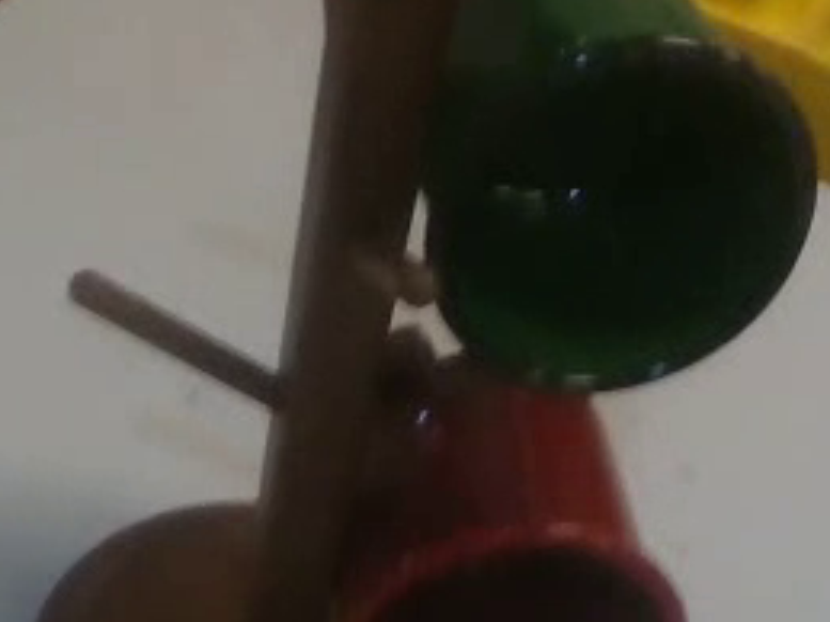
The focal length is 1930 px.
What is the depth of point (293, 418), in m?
0.50
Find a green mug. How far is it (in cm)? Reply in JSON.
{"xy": [620, 168], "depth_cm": 49.8}
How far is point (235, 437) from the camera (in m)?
0.69
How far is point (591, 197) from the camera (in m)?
0.51
